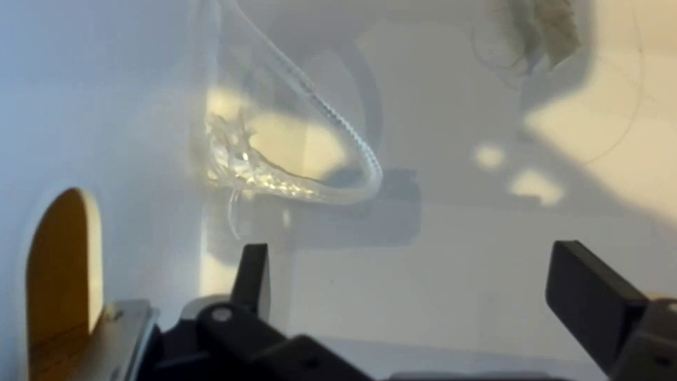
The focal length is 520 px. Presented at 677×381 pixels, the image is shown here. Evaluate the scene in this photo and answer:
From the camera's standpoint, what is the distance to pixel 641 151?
21.6 centimetres

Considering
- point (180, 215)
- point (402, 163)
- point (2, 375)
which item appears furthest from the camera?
point (402, 163)

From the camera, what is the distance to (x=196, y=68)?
18.5cm

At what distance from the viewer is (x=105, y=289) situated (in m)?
0.13

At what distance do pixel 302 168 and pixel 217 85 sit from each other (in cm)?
4.8

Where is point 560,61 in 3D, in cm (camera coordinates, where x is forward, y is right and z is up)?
(20.8, 8.7, 5.0)

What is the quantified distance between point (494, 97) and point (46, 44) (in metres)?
0.17

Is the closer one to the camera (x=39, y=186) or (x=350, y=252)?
(x=39, y=186)

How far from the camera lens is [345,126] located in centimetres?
21.4

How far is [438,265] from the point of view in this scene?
0.23 meters

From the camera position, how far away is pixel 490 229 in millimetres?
224

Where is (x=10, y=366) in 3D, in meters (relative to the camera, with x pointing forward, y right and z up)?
(0.091, -0.060, -0.032)

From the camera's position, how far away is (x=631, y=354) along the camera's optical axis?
99 millimetres

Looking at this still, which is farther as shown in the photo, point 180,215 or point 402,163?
point 402,163

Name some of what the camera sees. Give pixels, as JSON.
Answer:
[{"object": "thin white rope", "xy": [326, 112]}]

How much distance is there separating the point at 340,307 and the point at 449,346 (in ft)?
0.18

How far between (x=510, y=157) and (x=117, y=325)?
16.7 cm

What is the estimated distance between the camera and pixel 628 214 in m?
0.22
